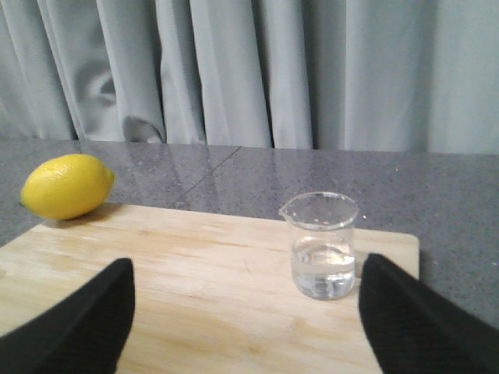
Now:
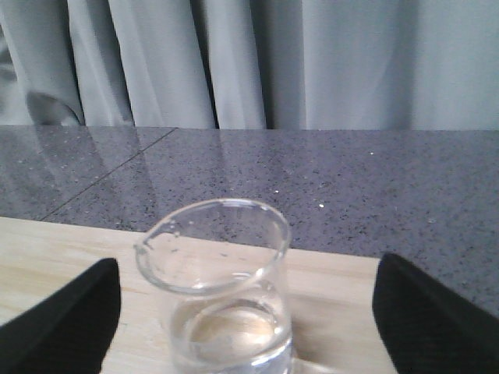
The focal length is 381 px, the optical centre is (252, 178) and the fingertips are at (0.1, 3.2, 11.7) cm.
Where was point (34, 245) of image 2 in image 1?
[178, 223]
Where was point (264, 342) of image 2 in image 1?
[342, 263]
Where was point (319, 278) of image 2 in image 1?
[363, 242]
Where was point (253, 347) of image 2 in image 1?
[336, 264]
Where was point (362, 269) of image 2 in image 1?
[390, 238]
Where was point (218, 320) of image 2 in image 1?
[315, 254]
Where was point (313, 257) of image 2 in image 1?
[359, 232]
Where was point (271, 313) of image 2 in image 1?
[343, 252]
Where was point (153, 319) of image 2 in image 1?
[269, 260]
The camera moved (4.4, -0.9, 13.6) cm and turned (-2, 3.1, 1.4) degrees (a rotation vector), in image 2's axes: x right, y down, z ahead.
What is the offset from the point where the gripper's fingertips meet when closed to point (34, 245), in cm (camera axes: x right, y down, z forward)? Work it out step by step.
Same point in image 1: (178, 223)
Lens distortion: small
With the camera's turn undone = (178, 223) rotated by (2, -3.1, -1.4) degrees = (158, 212)
Parallax in x = 158 - 34 = 124 px
Pixels from centre = 158 - 252 = -94 px
Depth = (focal length * move right - pixels from centre * move ahead) / parallax = (381 * 4.4 - (-94) * 13.6) / 124 = (1676.4 - (-1278.4)) / 124 = 2954.8 / 124 = 23.8 cm
Right of the camera: about -13.4 cm
Down from the camera: about 4.2 cm
From the fingertips = (right, down, depth) - fingertips = (-13.4, 4.2, 23.8) - (0.1, 3.2, 11.7) = (-13.5, 1.0, 12.1) cm
If I closed now, would that point be between the fingertips? no
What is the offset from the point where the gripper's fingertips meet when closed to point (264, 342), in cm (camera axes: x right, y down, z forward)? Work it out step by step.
Same point in image 1: (342, 263)
Lens distortion: small
With the camera's turn undone = (342, 263) rotated by (2, -3.1, -1.4) degrees = (322, 246)
Parallax in y = 246 - 342 = -96 px
Pixels from centre = 246 - 178 = 68 px
Depth = (focal length * move down - pixels from centre * move ahead) / parallax = (381 * (-0.9) - 68 * 13.6) / (-96) = (-342.9 - 924.8) / (-96) = -1267.7 / (-96) = 13.2 cm
Right of the camera = (x - centre x) * depth / focal length = (264 - 252) * 13.2 / 381 = 0.4 cm
Down from the camera = (y - centre y) * depth / focal length = (342 - 178) * 13.2 / 381 = 5.7 cm
From the fingertips = (right, down, depth) - fingertips = (0.4, 5.7, 13.2) - (0.1, 3.2, 11.7) = (0.3, 2.5, 1.5) cm
If I closed now, would that point be between the fingertips? no
